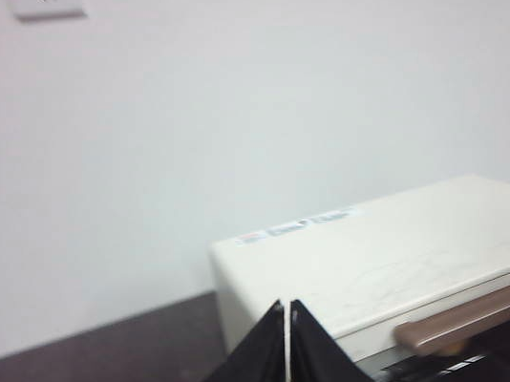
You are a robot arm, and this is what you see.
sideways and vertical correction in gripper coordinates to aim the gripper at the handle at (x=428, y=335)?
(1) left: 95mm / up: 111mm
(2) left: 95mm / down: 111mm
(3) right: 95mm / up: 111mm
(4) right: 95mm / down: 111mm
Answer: (4) right: 95mm / down: 111mm
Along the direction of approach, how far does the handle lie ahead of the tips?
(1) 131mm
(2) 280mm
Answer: (1) 131mm
